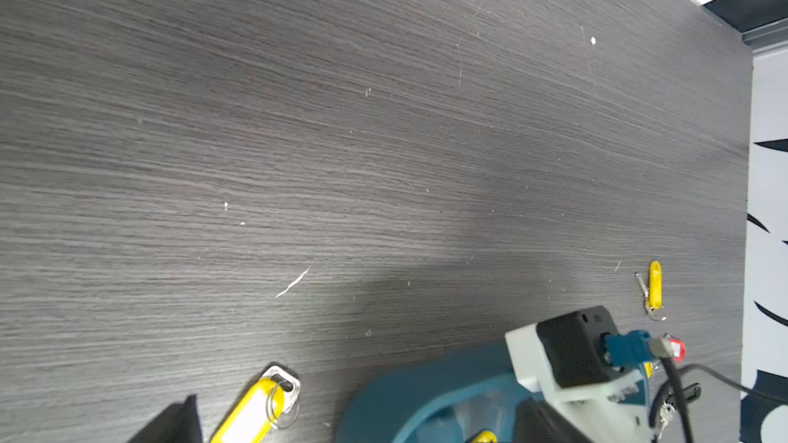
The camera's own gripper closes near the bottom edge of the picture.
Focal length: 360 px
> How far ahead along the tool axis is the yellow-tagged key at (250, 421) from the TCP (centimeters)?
6.8
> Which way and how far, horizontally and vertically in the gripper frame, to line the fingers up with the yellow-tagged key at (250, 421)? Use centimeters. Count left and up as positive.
5.4, -9.2
